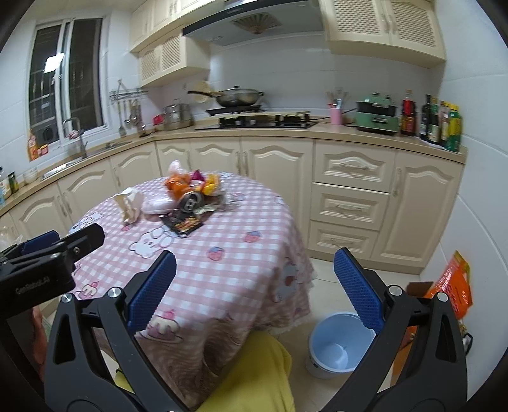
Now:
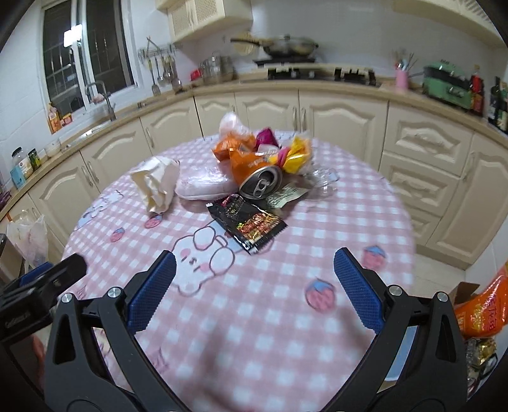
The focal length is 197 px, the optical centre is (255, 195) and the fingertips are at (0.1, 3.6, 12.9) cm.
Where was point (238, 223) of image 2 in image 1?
[176, 223]
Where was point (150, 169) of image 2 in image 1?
[127, 193]
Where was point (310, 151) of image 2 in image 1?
[219, 181]
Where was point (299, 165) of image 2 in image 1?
[211, 190]
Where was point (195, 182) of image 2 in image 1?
[153, 202]
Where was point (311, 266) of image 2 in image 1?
[212, 241]
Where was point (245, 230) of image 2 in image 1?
[179, 226]
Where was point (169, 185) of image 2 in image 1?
[137, 205]
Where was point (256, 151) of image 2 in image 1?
[189, 184]
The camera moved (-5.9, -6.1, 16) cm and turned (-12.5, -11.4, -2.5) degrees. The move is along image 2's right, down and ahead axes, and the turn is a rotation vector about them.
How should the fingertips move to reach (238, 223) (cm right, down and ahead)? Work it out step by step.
Match in image 1: (176, 223)
Lens distortion: too large to triangulate
Estimated depth ≈ 21.7 cm
Right of the camera = (x - centre x) × depth / focal length = (238 - 255) × 21.7 / 197 = -1.9 cm
Down from the camera = (y - centre y) × depth / focal length = (223 - 195) × 21.7 / 197 = 3.1 cm
From the fingertips = (right, down, depth) - fingertips = (-1.9, 3.1, 21.7) - (0.1, 3.6, 12.9) = (-2.0, -0.5, 8.8) cm
Between the fingers? no
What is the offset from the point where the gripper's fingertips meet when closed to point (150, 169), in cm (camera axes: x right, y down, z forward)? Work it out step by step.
Match in image 1: (127, 193)
Lens distortion: too large to triangulate
Estimated depth ≈ 23.8 cm
Right of the camera ≈ -14.1 cm
Down from the camera ≈ -3.5 cm
From the fingertips = (right, down, depth) - fingertips = (-14.1, -3.5, 23.8) - (0.1, 3.6, 12.9) = (-14.2, -7.1, 10.9) cm
Between the fingers? no
